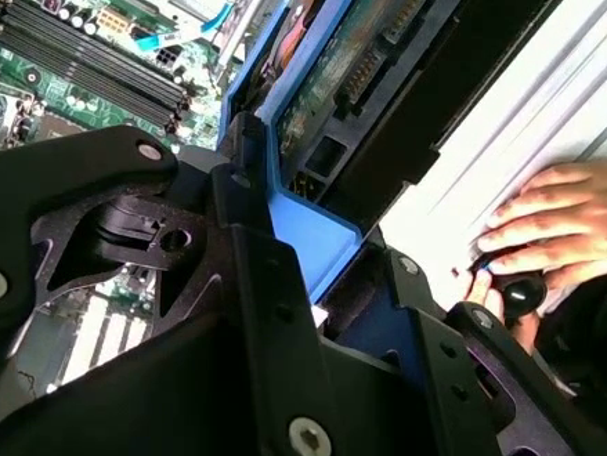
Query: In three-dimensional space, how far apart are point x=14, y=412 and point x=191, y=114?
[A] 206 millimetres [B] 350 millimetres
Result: B
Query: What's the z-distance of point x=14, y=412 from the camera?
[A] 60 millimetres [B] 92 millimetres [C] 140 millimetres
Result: A
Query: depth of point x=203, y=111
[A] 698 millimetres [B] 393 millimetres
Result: B
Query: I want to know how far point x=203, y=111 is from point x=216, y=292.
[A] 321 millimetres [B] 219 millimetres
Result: A
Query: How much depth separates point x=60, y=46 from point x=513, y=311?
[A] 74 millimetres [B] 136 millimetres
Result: B
